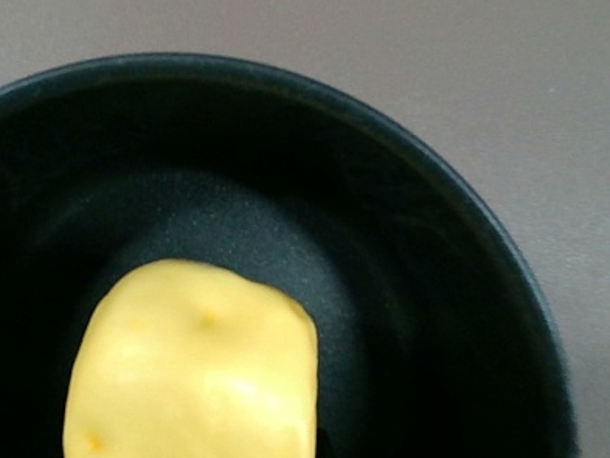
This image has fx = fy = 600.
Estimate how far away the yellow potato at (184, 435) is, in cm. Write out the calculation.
Actual size ≈ 5.0 cm
Opposite edges: (64, 435), (315, 435)
Apparent size = 315 - 64 = 251 px
Depth = focal length * actual size / apparent size = 600 * 5.0 / 251 = 12.0 cm
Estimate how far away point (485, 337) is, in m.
0.15
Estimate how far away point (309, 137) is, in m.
0.14
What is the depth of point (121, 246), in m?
0.21
